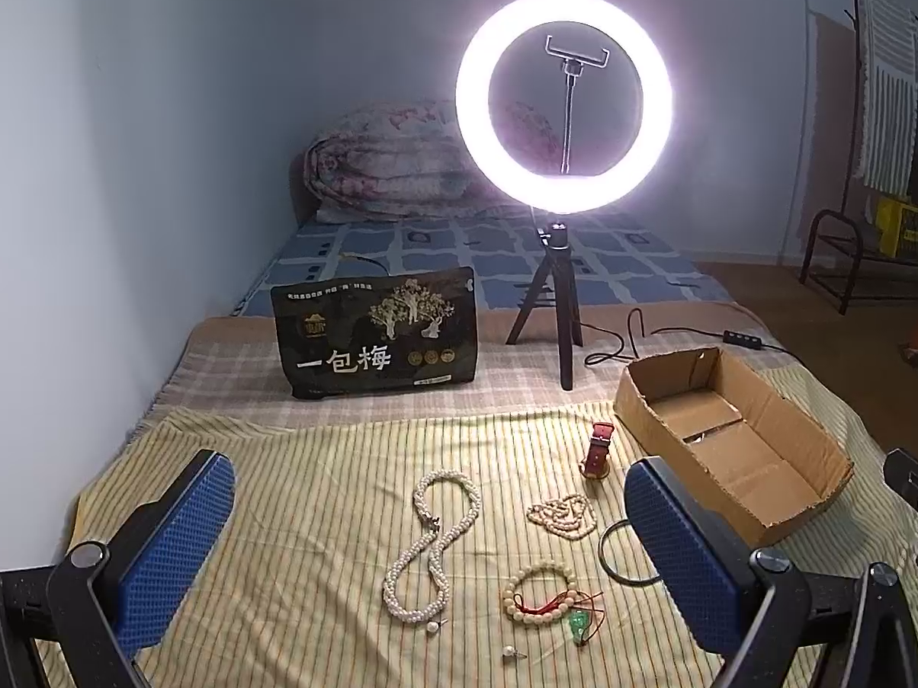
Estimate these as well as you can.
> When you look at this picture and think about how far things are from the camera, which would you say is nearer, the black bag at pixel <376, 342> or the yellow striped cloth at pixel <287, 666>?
yellow striped cloth
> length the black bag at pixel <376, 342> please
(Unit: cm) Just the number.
24
